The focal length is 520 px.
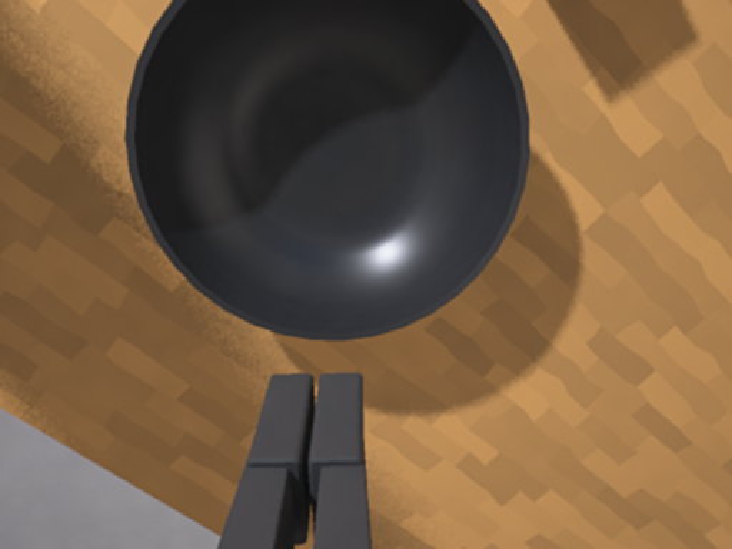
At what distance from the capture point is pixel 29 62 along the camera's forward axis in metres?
0.200

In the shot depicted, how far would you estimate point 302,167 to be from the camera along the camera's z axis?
215 millimetres

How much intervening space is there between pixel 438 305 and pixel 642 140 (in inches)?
4.49

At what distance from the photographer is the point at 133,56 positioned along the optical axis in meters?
0.201

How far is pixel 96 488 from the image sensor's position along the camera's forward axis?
127.8cm

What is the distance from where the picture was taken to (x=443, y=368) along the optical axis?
25.7cm

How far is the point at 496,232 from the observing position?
0.629ft

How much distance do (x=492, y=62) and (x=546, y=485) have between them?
22.5 centimetres

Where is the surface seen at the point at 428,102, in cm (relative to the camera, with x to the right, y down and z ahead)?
(2.4, -6.7, 20.4)

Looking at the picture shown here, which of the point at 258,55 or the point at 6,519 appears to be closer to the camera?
the point at 258,55

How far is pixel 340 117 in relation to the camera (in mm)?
208

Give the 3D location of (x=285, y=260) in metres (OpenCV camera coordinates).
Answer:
(-0.034, -0.006, 0.219)

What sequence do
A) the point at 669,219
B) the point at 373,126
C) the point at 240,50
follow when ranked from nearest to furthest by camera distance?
1. the point at 240,50
2. the point at 373,126
3. the point at 669,219

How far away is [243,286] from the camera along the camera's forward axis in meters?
0.206

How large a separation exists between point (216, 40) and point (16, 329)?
0.534 feet

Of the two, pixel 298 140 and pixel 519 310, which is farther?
pixel 519 310

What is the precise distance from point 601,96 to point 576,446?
178mm
